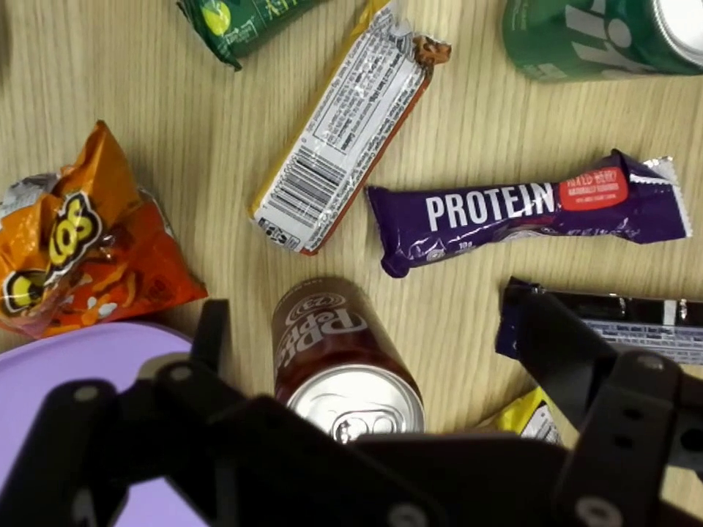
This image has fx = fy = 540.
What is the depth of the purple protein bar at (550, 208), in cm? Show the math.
Real size ≈ 14.4 cm
Endpoints: (379, 232), (680, 191)
Size in pixels = sqrt((680 - 379)^2 + (232 - 191)^2) = 304 px
Depth = focal length * real size / size in pixels = 540 * 14.4 / 304 = 25.6 cm
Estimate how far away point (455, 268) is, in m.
0.29
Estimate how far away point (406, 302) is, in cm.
29.5
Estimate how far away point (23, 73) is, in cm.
26.2
